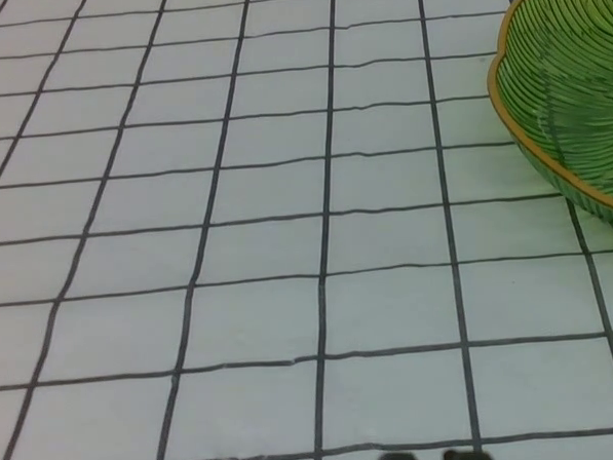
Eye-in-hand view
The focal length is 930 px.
true distance the point at [238, 234] to the green plate at [575, 83] (m): 0.17
depth at the point at [590, 86] (m): 0.41
camera depth of the green plate at [575, 83] (m): 0.41
closest between the point at [479, 100] and the point at [181, 408]: point at [181, 408]
front-most of the point at [166, 241], the point at [586, 304]: point at [586, 304]
measured depth of the point at [238, 234] (m): 0.37
Distance (the point at [586, 304], the point at [479, 100]) (m): 0.14
